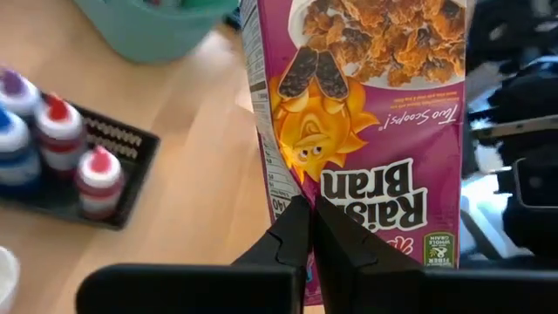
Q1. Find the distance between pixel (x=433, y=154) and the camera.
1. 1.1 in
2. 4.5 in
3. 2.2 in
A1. 2

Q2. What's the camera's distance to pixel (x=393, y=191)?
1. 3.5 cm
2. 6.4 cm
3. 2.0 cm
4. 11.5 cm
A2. 4

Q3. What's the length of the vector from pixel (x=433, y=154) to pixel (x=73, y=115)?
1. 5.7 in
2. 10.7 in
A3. 2

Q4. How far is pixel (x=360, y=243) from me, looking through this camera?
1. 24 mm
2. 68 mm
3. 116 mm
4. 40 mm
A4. 2

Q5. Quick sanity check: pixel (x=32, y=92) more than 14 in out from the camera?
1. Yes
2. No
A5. 2

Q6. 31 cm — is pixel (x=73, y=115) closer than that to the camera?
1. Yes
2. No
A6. 1

